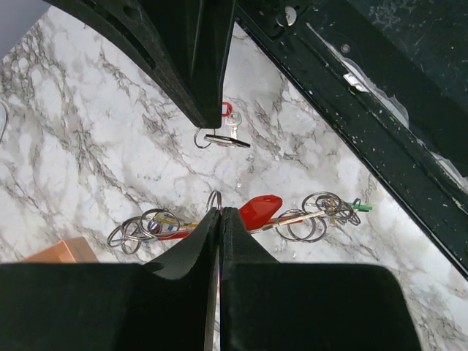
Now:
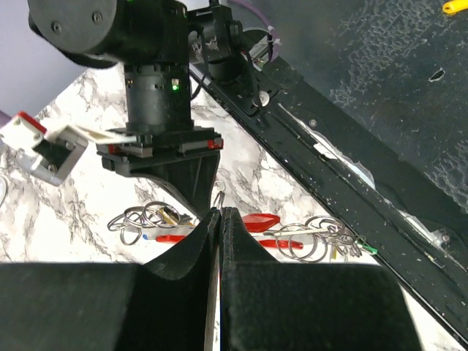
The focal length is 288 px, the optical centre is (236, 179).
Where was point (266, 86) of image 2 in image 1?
[293, 1]
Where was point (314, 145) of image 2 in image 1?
[344, 76]
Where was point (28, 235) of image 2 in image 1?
[35, 165]
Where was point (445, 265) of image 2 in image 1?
out of view
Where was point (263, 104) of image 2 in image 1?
[289, 24]
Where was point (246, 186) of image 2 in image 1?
[265, 119]
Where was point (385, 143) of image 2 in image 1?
[428, 75]
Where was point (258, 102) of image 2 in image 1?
[283, 20]
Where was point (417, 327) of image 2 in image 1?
[432, 270]
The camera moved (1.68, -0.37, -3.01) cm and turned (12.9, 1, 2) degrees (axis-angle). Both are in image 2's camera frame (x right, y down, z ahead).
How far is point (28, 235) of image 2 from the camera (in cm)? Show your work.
Same point in image 1: (35, 165)
Lens distortion: small
Without the rotation = (35, 165) rotated by (-12.9, -1, -2) degrees = (25, 238)
Parallax in x = 25 − 28 = -3 px, too small to triangulate
Depth by eye ≈ 53.1 cm
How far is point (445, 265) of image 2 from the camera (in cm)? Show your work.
Same point in image 1: out of view, so can't triangulate
Depth by eye ≈ 36.7 cm
